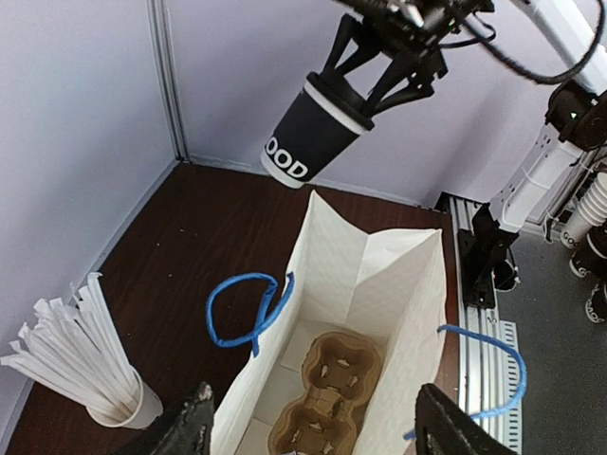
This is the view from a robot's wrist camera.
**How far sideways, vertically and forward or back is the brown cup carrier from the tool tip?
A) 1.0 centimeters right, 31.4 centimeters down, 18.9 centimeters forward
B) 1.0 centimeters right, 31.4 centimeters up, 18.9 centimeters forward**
A

